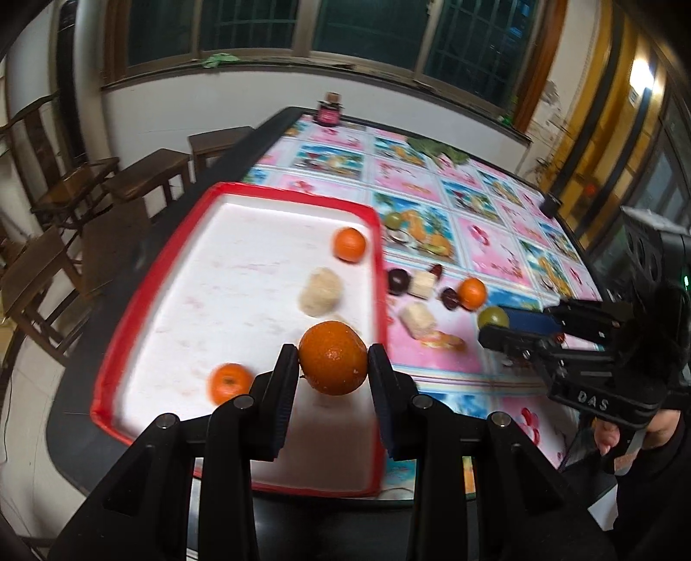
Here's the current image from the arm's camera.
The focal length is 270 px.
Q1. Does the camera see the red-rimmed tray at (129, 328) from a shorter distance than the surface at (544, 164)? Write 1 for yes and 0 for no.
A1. 1

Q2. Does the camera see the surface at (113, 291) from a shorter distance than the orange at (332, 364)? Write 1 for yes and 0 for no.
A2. 0

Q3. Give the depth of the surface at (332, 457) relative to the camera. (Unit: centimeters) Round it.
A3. roughly 16 cm

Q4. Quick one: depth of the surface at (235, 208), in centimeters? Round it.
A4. roughly 32 cm

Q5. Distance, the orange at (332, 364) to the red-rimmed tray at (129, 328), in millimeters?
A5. roughly 173 mm

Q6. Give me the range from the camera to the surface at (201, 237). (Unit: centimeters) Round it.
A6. roughly 27 cm

